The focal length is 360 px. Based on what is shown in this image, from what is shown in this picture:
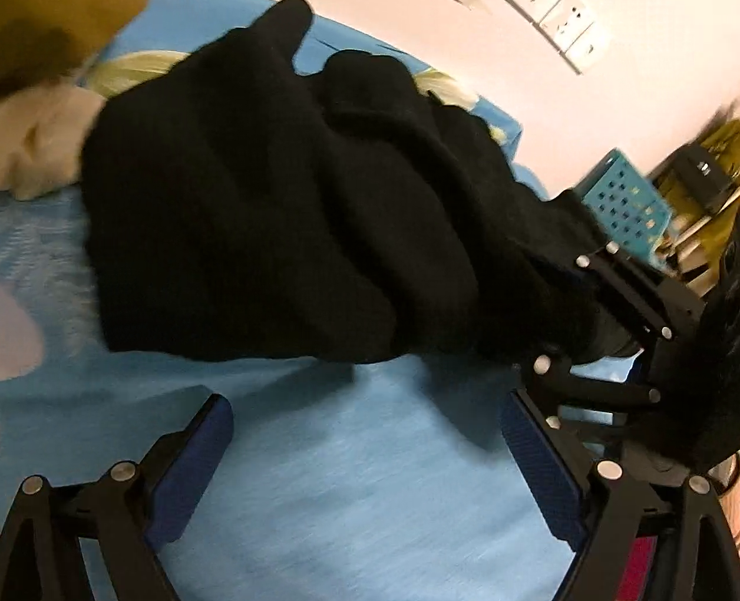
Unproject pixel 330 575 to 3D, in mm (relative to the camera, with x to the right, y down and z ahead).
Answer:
(-13, 97, 98)

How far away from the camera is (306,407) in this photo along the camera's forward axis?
0.433 ft

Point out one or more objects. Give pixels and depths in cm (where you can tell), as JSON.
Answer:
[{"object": "teal perforated basket", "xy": [630, 205], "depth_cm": 65.2}, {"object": "large black garment", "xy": [270, 199]}, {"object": "blue sheet", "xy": [341, 511], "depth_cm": 11.5}]

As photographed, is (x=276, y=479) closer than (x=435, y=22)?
Yes

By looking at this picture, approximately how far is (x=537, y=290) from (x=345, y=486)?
0.122 m

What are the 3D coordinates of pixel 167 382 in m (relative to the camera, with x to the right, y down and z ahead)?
(-0.069, 0.028, 0.106)

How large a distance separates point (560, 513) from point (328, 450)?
0.086m

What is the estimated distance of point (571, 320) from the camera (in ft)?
0.527

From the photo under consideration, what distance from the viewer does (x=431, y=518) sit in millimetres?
132

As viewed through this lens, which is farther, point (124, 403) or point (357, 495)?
point (357, 495)

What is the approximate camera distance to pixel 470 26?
31.1 cm

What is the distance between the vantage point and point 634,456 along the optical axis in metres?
0.113

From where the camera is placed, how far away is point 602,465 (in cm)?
6.5

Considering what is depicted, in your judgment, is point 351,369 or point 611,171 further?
point 611,171

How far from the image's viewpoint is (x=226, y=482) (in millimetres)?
101

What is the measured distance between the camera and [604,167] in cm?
68.7

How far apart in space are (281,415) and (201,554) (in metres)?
0.060

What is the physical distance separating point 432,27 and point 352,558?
0.444 meters
